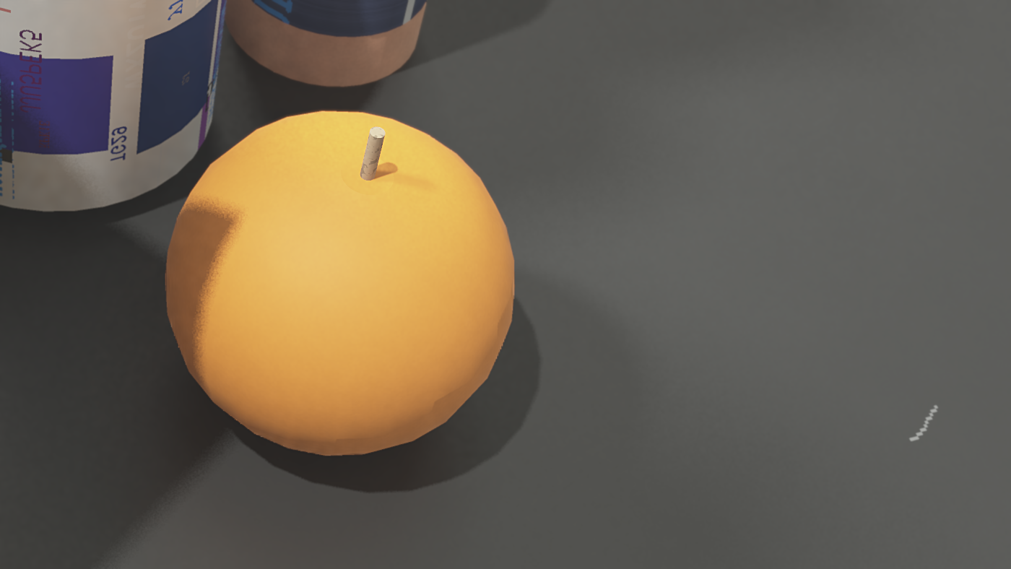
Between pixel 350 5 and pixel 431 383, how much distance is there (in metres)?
0.107

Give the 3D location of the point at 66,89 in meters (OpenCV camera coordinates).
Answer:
(-0.078, -0.035, 0.284)

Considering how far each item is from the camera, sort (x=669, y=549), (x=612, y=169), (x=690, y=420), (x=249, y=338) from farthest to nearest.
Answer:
1. (x=612, y=169)
2. (x=690, y=420)
3. (x=669, y=549)
4. (x=249, y=338)

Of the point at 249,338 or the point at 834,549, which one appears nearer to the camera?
the point at 249,338

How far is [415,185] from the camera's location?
26.5 cm

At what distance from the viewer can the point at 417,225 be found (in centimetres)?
26.1

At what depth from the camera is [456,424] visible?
1.004ft

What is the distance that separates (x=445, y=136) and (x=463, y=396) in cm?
9.5

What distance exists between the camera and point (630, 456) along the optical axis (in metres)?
0.310

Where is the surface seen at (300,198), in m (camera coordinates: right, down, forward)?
(-0.033, -0.014, 0.259)

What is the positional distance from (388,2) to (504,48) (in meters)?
0.044

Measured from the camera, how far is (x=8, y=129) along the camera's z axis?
0.954 ft

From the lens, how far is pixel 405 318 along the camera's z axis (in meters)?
0.258

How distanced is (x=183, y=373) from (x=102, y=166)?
0.042 m

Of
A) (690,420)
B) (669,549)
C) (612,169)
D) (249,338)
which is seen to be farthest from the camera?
(612,169)

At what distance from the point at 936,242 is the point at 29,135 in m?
0.203

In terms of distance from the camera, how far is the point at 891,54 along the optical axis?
410mm

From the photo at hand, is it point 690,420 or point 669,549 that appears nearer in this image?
point 669,549

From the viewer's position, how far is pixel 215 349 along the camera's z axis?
0.263m

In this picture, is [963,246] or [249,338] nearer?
[249,338]

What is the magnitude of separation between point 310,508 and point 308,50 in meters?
0.110

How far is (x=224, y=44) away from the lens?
35.7 cm

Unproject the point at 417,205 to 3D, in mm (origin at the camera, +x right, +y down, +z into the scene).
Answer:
(-15, -13, 263)
